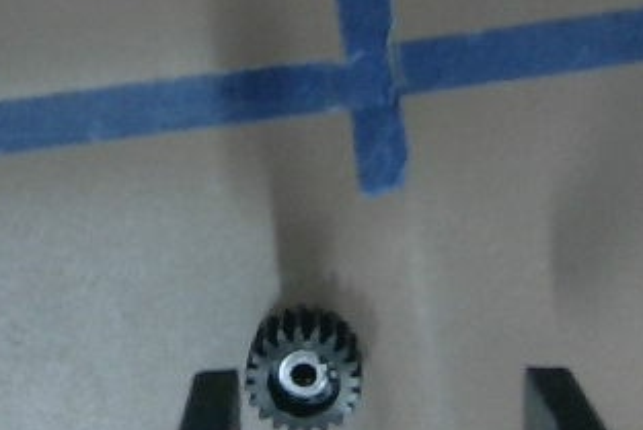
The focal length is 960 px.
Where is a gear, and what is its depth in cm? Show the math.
Pixel: (303, 361)
Edges: (247, 370), (360, 370)
Size in the image = 360 − 247 = 113 px
Actual size ≈ 2.1 cm
Distance = focal length × actual size / size in the image = 960 × 2.1 / 113 = 17.8 cm
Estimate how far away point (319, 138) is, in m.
0.179
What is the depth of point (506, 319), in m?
0.185
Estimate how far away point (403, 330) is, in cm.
18.5
